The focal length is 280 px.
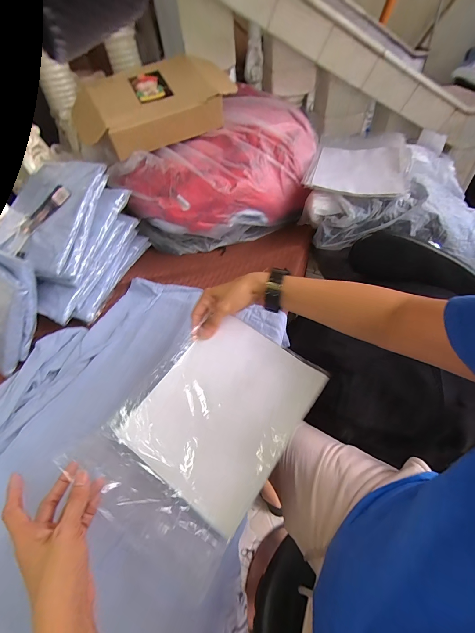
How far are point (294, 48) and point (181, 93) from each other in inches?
12.74

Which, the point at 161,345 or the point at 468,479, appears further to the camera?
the point at 161,345

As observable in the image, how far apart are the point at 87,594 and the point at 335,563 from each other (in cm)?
29.3

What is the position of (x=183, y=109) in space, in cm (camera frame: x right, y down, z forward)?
(-12.0, -46.3, 63.1)

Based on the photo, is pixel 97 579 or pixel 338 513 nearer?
pixel 97 579

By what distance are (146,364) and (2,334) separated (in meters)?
0.265

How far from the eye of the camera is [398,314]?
364 mm

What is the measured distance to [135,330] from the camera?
624 millimetres

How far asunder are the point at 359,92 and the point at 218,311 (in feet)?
2.712

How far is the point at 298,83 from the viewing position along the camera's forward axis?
2.753 ft

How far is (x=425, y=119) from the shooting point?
851 millimetres

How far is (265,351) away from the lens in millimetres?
460

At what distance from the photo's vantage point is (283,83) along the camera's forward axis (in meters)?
0.853

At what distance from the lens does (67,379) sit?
54.3cm

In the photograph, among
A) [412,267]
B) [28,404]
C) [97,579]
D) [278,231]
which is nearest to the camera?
[97,579]

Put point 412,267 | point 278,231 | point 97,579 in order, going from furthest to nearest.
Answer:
point 278,231
point 412,267
point 97,579

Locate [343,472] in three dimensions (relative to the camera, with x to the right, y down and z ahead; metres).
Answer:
(0.184, 0.271, 0.489)

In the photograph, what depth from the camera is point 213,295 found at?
471mm

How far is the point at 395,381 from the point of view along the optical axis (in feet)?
1.747

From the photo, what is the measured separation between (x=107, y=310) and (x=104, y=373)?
0.191 meters

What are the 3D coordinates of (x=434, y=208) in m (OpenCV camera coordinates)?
(0.455, -0.250, 0.652)

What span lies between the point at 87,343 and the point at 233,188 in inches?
18.22
